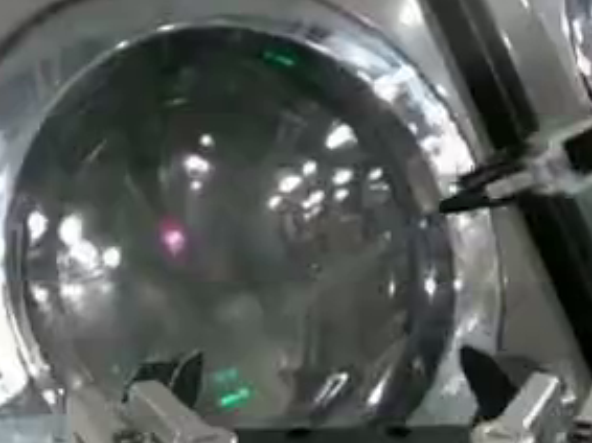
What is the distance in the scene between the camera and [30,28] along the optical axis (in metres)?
0.63

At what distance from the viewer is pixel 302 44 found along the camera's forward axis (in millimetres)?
687

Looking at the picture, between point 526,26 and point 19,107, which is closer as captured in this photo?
point 19,107

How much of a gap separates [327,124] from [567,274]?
1.245 ft

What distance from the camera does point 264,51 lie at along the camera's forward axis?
0.69 metres

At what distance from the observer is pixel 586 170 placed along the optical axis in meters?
0.42

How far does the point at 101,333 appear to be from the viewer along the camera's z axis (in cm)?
65.1

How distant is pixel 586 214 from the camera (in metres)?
0.84

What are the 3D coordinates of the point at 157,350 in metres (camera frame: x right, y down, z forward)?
(-0.131, 0.123, 0.664)

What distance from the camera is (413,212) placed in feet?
2.36

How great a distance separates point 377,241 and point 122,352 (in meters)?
0.28

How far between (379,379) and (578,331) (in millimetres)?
325

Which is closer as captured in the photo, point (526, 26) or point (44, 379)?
point (44, 379)

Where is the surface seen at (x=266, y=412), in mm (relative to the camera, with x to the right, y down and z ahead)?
(-28, 185, 675)

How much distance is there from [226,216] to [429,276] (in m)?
0.22

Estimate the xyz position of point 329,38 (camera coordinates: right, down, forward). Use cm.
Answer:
(3.5, -18.7, 70.1)

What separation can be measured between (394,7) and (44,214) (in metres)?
0.48

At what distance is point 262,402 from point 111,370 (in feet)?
0.49

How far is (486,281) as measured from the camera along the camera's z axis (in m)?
0.71

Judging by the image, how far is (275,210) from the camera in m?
0.72
